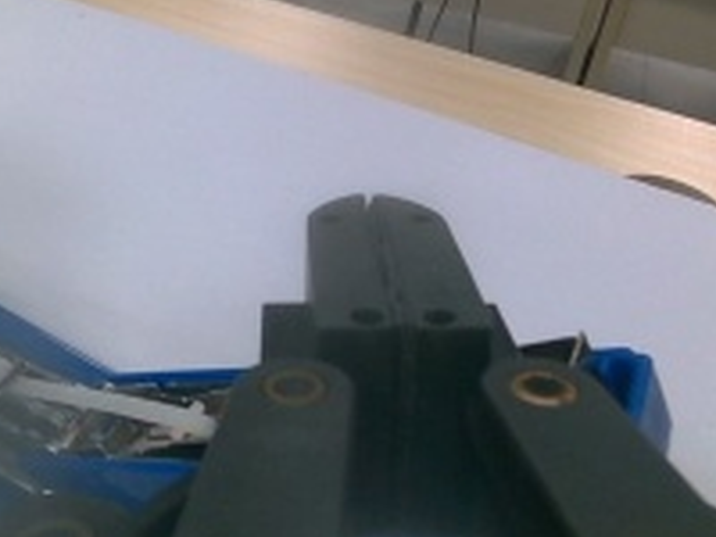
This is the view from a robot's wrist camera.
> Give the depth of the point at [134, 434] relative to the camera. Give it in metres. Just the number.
0.148
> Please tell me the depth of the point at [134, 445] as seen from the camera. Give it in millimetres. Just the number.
143
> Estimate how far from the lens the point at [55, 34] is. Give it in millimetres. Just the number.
325
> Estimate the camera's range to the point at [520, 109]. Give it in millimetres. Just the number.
365
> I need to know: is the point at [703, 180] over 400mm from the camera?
nope
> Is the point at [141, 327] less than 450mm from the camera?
yep
